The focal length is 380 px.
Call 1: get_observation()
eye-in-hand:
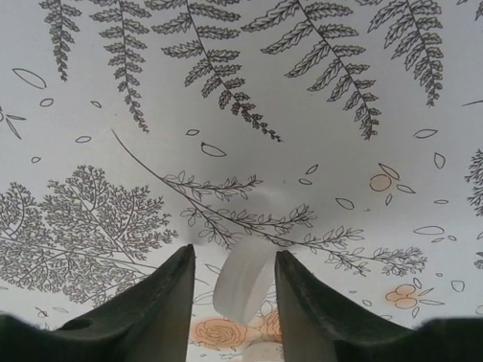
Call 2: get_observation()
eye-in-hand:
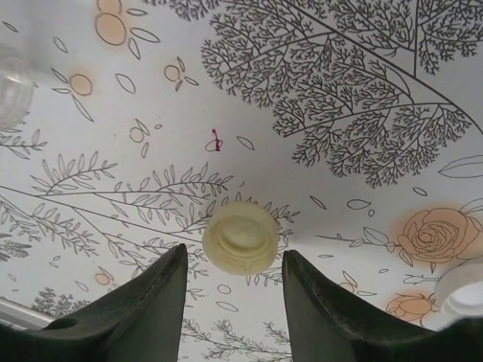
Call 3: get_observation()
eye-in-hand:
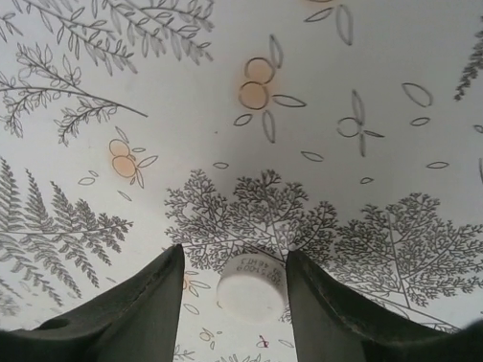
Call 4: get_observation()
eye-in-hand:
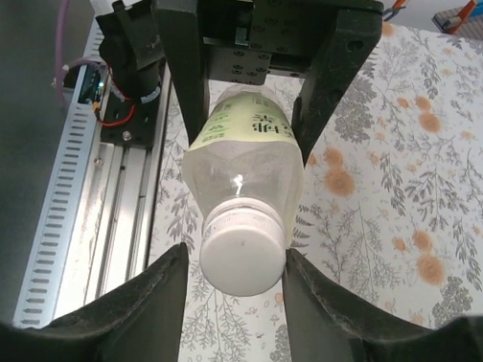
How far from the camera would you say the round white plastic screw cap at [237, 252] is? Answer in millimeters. 131 mm
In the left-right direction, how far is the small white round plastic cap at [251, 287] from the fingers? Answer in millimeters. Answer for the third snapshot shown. right by 7 mm
